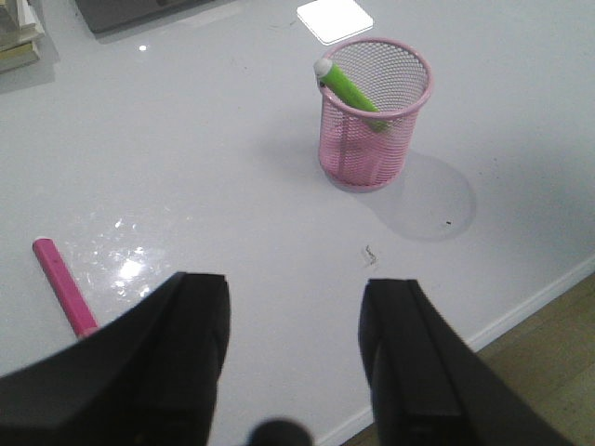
Please compute the straight-line distance between the spot at (537, 116) and the spot at (303, 232). Give it in meters. Number only.
Answer:
0.269
Answer this for the image: the spot at (226, 315) closer to the camera than the spot at (79, 399)?
Answer:
no
Work out how far the spot at (112, 57) is from the camera's viewpoint. Give it in meters. Number only.
Answer:
0.508
Measure the straight-line distance from the spot at (298, 202) to the spot at (226, 315). Give it in meters. Number only.
Answer:
0.297
How far from the camera would you say the spot at (298, 202) is in meters? Number only.
Answer:
0.406
